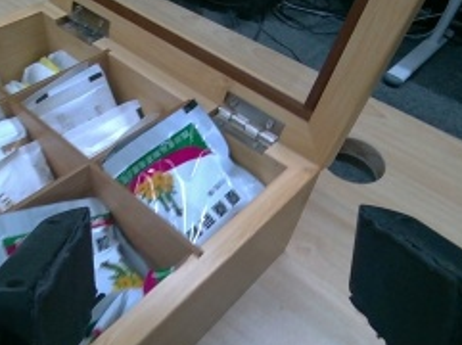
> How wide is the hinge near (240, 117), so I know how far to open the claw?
1.9cm.
